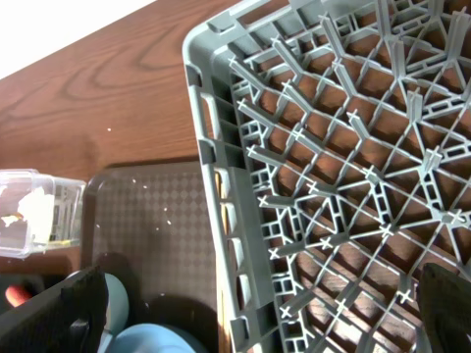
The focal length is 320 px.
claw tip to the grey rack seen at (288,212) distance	0.287 m
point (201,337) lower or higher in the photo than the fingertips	lower
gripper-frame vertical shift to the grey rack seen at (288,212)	down by 0.127 m
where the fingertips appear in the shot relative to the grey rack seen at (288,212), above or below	below
